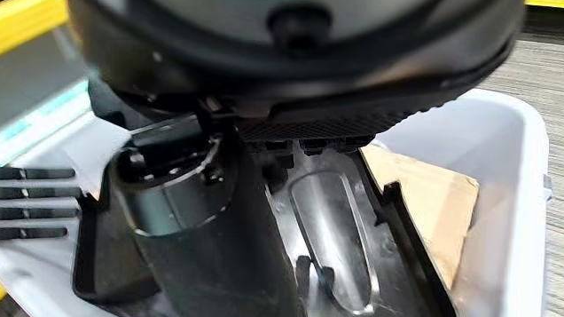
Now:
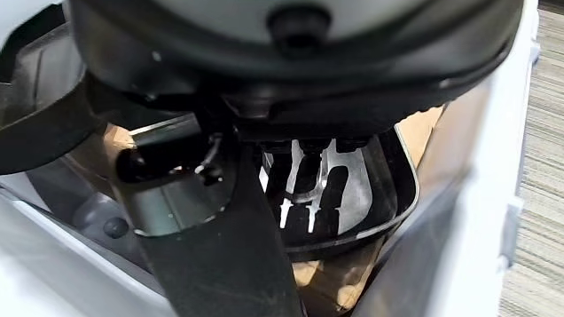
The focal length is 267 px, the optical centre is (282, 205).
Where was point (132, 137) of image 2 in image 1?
on the gripper
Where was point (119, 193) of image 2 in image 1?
on the gripper
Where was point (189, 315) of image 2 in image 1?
on the gripper
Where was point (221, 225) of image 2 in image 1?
on the gripper
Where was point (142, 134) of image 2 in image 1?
on the gripper
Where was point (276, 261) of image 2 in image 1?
on the gripper
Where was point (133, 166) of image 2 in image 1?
on the gripper
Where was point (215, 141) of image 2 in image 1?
on the gripper
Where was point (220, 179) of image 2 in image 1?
on the gripper
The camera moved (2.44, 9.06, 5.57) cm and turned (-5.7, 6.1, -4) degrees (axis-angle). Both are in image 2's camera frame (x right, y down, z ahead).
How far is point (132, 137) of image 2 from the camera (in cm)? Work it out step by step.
Same point in image 1: it moves with the camera, so can't triangulate
Depth by eye ≈ 6.1 cm
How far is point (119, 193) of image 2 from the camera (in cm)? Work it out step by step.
Same point in image 1: it moves with the camera, so can't triangulate
Depth by eye ≈ 5.8 cm
